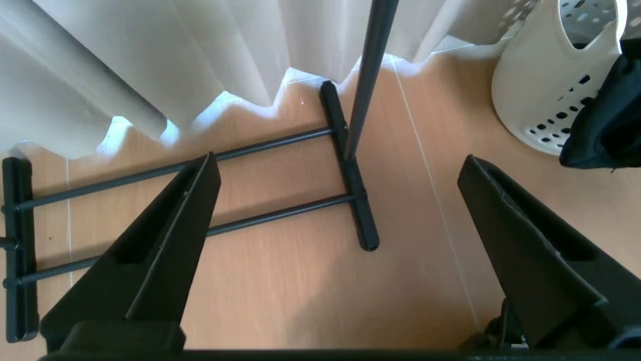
What is the depth value of the point at column 253, row 85? Answer in a sentence.
Answer: It's roughly 68.9 centimetres from the lens.
How far is the point at column 17, row 232 from where the picture was taken? Tell me briefly.
Answer: Looks like 71.8 centimetres.
I want to know how far the point at column 420, row 343 is from the point at column 42, row 142. Tell me briefly.
Answer: Estimated: 87.6 centimetres.
